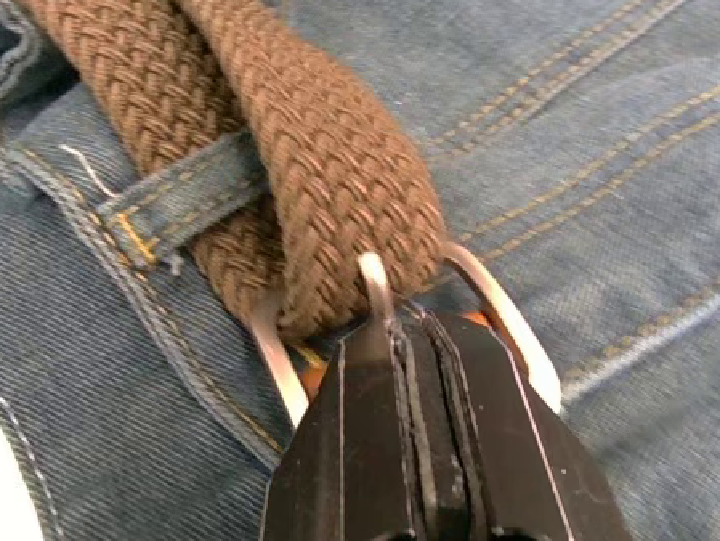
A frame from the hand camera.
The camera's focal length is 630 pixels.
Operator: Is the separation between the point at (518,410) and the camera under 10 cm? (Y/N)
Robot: Y
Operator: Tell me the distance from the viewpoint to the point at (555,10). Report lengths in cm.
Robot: 17 cm
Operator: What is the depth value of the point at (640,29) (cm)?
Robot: 17 cm
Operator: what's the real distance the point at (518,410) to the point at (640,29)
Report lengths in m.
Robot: 0.14 m
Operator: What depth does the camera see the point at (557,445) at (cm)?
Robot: 6 cm
